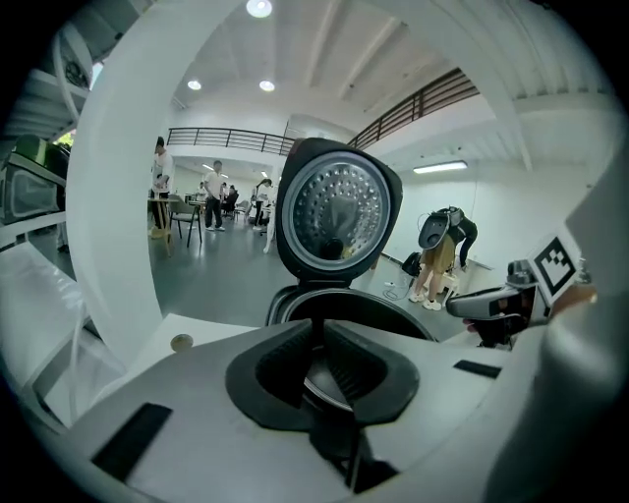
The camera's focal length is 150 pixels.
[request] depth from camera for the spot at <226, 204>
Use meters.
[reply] 4.241
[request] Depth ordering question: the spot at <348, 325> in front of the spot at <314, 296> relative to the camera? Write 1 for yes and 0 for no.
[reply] 1
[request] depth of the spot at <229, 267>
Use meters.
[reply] 1.766
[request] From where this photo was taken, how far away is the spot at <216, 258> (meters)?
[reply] 1.883
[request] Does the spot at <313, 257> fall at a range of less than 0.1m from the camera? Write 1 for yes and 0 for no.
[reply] 0
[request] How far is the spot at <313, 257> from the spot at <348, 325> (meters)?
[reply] 0.205
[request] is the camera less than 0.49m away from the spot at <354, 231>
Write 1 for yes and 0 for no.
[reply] 1
